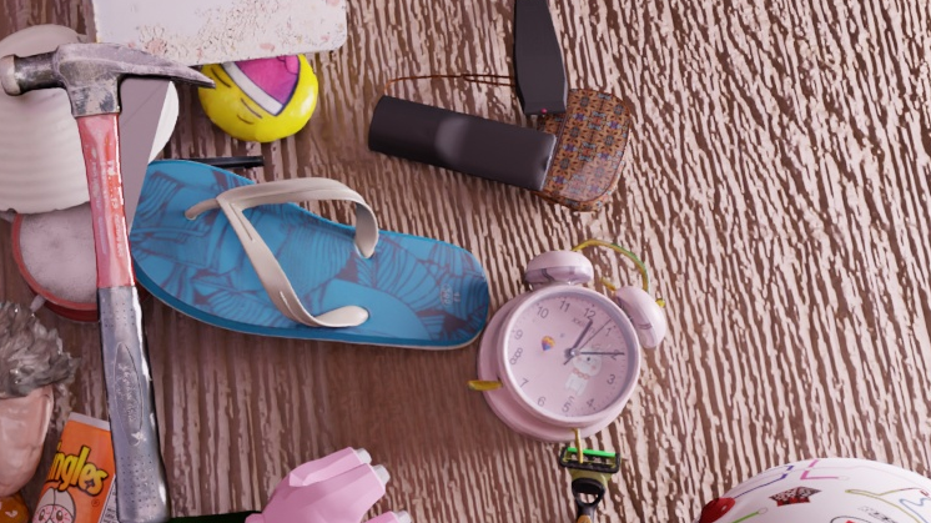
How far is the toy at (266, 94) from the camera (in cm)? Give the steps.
Edges: (198, 98), (319, 98)
Actual size across the view ~ 9.4 cm
Apparent size = 319 - 198 = 121 px
Focal length ~ 1150 px
Distance from the camera = focal length * actual size / apparent size = 1150 * 9.4 / 121 = 89.3 cm
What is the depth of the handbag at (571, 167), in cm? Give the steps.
Edges: (387, 85), (631, 128)
Actual size across the view ~ 19.5 cm
Apparent size = sqrt((631 - 387)**2 + (128 - 85)**2) = 248 px
Distance from the camera = focal length * actual size / apparent size = 1150 * 19.5 / 248 = 90.4 cm
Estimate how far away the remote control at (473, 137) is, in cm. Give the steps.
Edges: (371, 118), (550, 163)
Actual size across the view ~ 14.2 cm
Apparent size = sqrt((550 - 371)**2 + (163 - 118)**2) = 185 px
Distance from the camera = focal length * actual size / apparent size = 1150 * 14.2 / 185 = 88.3 cm
